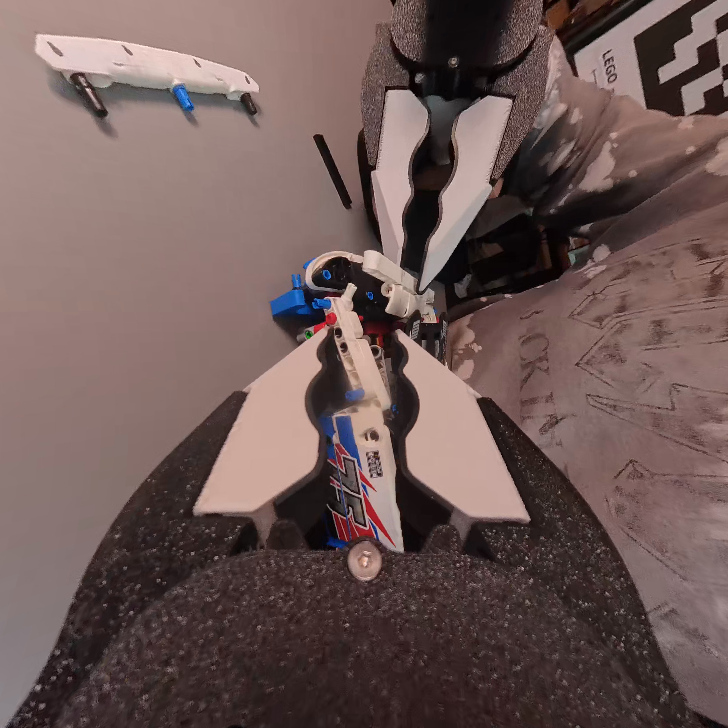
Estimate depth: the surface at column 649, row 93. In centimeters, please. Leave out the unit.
45.2
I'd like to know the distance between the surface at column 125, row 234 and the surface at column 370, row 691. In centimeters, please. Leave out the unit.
15.3
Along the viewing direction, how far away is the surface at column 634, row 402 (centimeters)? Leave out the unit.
21.3
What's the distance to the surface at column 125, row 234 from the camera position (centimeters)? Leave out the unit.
11.8
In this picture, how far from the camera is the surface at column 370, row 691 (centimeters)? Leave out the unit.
3.9
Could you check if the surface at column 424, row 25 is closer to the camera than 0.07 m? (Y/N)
N.
